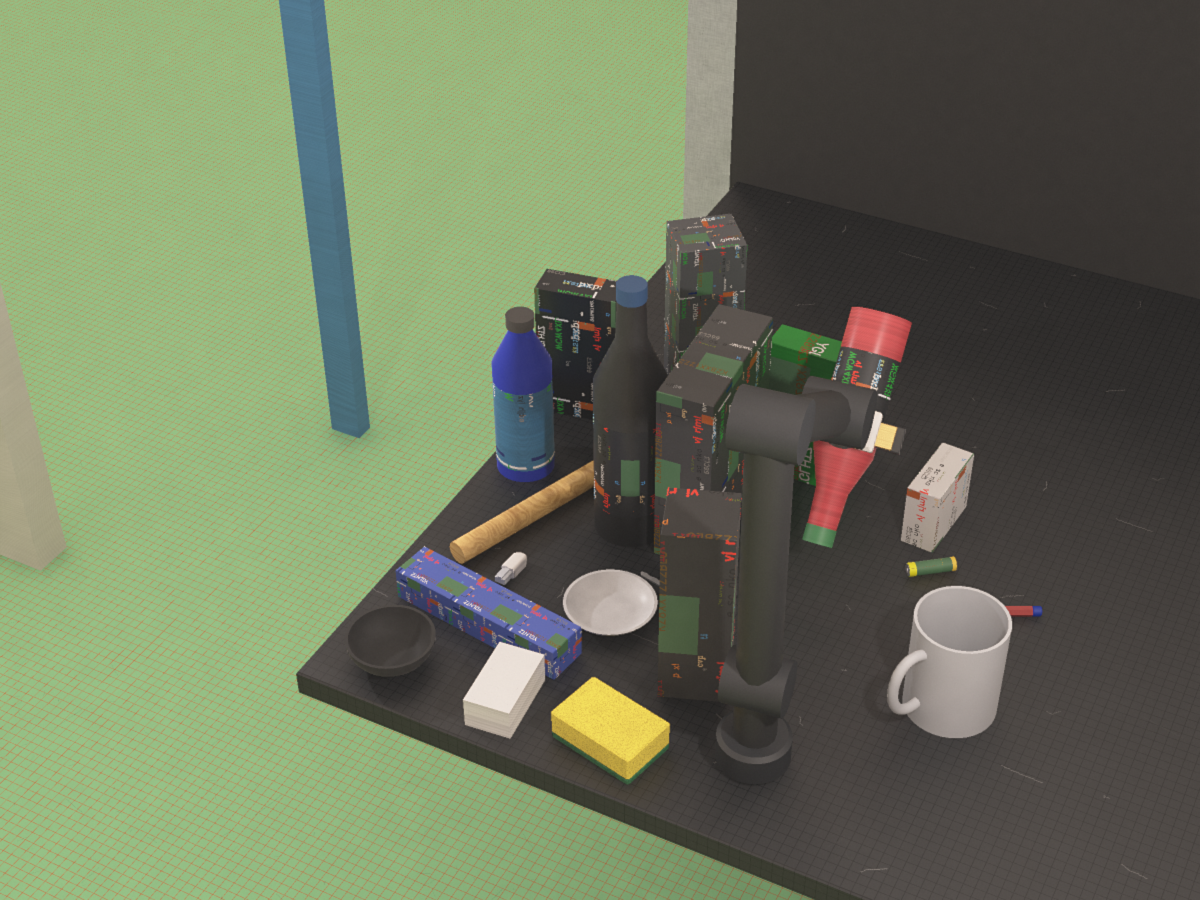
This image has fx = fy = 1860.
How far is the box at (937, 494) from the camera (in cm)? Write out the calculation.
Real size ≈ 11.0 cm
Edges: (918, 546), (955, 447)
Size in the image = √((955 − 918)² + (546 − 447)²) = 106 px
Distance = focal length × real size ÷ size in the image = 1860 × 11.0 ÷ 106 = 193.0 cm
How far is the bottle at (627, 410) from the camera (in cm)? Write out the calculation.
Real size ≈ 6.2 cm
Edges: (593, 408), (655, 413)
Size in the image = √((655 − 593)² + (413 − 408)²) = 62 px
Distance = focal length × real size ÷ size in the image = 1860 × 6.2 ÷ 62 = 186.0 cm
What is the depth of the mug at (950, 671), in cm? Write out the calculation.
Real size ≈ 13.8 cm
Edges: (931, 732), (978, 590)
Size in the image = √((978 − 931)² + (732 − 590)²) = 150 px
Distance = focal length × real size ÷ size in the image = 1860 × 13.8 ÷ 150 = 171.1 cm
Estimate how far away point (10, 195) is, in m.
4.09
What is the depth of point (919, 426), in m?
2.08
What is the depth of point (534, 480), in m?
2.00
